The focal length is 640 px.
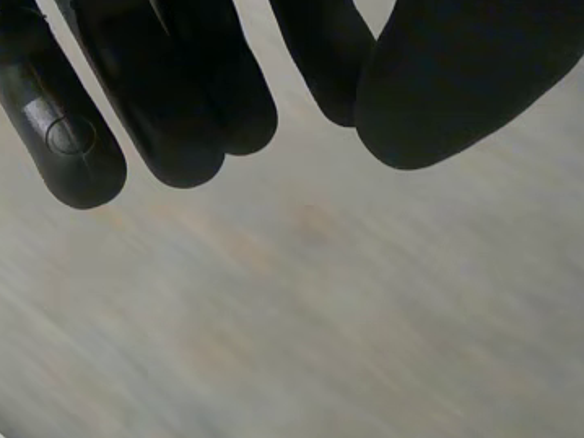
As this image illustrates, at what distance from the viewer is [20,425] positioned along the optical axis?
1.885 feet

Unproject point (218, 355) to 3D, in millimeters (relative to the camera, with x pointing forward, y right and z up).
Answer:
(563, -65, -119)

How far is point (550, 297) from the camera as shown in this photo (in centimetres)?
54.1

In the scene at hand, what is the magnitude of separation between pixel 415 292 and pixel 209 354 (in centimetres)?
18.6

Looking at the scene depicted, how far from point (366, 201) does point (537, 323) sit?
0.171m

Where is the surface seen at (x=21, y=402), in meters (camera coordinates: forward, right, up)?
(0.576, -0.247, -0.168)

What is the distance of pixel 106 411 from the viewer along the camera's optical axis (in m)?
0.569

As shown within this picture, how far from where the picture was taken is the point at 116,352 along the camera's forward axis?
571mm

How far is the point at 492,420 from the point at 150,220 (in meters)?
0.336

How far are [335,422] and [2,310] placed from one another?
1.047 feet

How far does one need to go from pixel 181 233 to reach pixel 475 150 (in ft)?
0.874

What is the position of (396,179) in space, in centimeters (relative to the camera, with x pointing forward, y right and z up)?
(55.7, 8.9, 3.4)

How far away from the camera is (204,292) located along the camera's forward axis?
56.7cm

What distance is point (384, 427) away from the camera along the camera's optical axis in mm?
548

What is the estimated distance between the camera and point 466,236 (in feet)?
1.802

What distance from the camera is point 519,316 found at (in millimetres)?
542

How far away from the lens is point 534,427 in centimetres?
53.7
